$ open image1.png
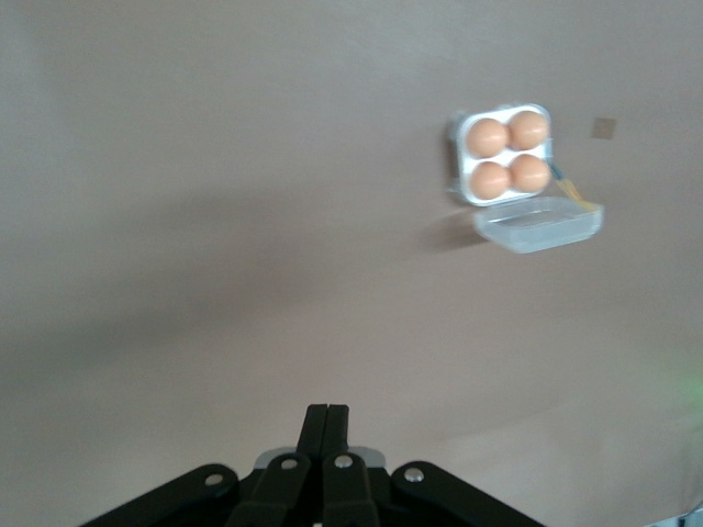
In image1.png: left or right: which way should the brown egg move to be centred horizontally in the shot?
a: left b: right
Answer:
a
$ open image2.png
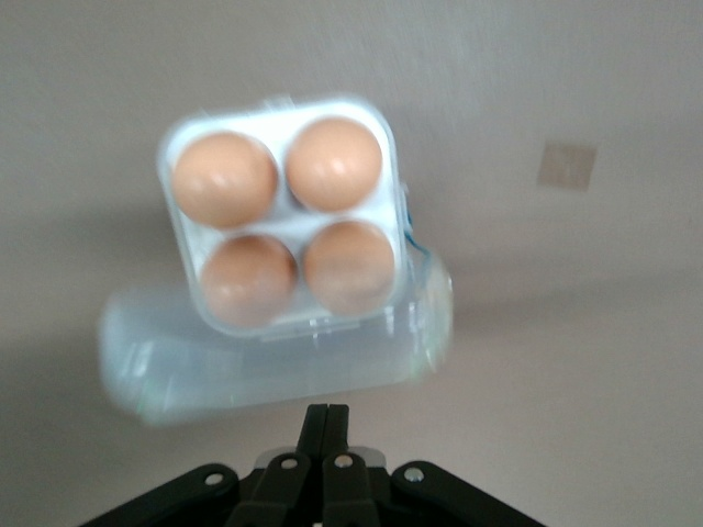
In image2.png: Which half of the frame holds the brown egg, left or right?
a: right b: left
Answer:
b
